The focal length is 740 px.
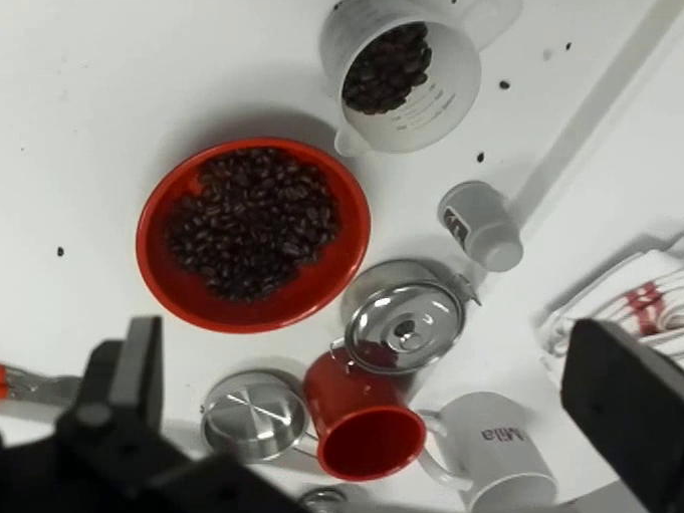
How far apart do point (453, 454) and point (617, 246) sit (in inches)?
8.98

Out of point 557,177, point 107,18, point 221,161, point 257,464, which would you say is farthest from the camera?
point 257,464

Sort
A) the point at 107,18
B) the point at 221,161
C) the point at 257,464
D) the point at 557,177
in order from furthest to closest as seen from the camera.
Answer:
the point at 257,464 → the point at 557,177 → the point at 221,161 → the point at 107,18

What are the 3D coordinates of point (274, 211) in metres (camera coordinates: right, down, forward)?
(-0.050, -0.033, 0.539)

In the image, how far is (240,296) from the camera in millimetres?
554

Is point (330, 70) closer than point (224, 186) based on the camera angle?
Yes

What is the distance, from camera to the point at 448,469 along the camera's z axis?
709 mm

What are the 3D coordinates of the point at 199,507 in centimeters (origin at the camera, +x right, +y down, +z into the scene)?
(-1.7, 3.0, 8.7)

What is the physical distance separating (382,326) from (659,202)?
23.8 cm

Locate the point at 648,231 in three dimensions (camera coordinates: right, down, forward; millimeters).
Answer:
(240, -20, 638)

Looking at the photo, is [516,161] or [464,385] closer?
[516,161]

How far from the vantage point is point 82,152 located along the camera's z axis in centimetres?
49.5

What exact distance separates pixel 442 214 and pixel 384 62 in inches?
6.05

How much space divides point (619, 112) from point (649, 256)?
0.126 metres

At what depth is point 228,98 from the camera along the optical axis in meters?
0.500

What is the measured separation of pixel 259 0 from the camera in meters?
0.470

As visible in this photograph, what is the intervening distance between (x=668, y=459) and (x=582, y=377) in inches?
1.15

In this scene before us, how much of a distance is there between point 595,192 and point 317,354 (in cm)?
25.5

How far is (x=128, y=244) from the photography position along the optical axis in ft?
1.788

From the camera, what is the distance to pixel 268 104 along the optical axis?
51.0 cm

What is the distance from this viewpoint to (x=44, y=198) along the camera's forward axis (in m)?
0.507

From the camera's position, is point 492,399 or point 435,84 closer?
point 435,84

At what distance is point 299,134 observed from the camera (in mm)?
529
